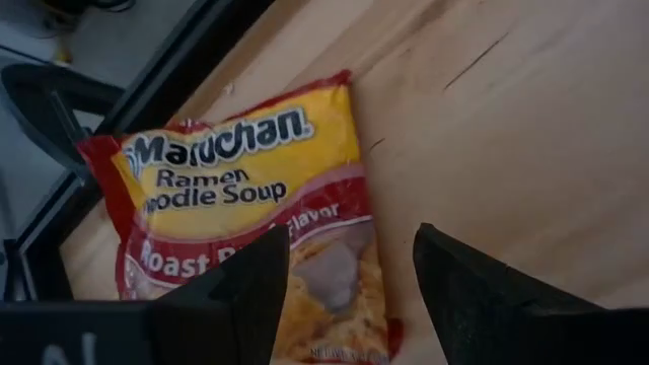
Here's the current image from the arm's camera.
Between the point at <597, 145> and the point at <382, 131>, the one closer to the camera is the point at <597, 145>.
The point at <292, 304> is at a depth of 12 cm.
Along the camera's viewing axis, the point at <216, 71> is 17 cm out.
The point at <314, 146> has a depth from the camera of 12 cm.
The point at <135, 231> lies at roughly 13 cm from the camera.
